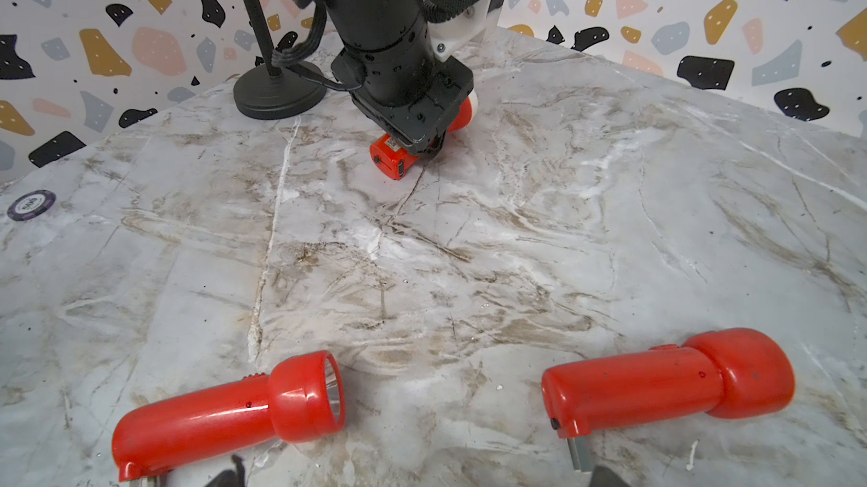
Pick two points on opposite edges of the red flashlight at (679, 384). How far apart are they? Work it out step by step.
True size ≈ 12.5 cm
Edge pixels: (552, 424), (783, 352)
Apparent size = √((783 - 552)² + (424 - 352)²) = 242 px
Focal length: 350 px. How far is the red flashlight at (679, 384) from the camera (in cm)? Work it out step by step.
Depth = focal length · true size / apparent size = 350 · 12.5 / 242 = 18.1 cm
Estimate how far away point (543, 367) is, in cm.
23.4
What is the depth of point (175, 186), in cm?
36.1
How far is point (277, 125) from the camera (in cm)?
41.4
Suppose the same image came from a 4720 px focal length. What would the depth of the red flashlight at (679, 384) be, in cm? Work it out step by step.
Depth = focal length · true size / apparent size = 4720 · 12.5 / 242 = 243.8 cm
